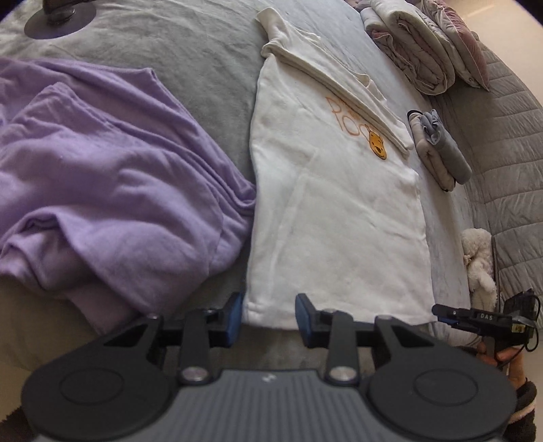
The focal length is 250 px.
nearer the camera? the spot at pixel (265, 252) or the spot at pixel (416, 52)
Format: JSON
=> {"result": "spot at pixel (265, 252)"}
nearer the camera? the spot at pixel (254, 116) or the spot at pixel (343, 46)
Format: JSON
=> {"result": "spot at pixel (254, 116)"}
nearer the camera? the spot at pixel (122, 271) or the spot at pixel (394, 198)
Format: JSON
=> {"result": "spot at pixel (122, 271)"}
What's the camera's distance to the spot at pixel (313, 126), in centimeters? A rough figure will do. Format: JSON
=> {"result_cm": 26}
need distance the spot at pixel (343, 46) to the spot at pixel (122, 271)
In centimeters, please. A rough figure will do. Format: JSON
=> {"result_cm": 66}
